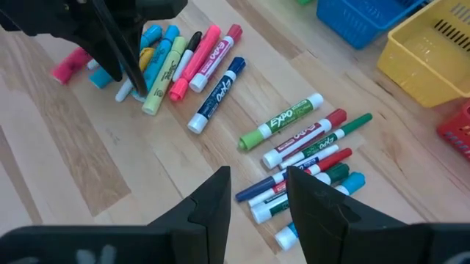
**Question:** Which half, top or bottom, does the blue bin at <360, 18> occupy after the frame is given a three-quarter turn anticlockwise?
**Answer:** bottom

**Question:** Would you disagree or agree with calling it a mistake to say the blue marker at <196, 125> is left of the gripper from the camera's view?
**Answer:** disagree

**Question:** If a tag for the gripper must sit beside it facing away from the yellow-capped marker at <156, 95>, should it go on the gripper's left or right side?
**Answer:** right

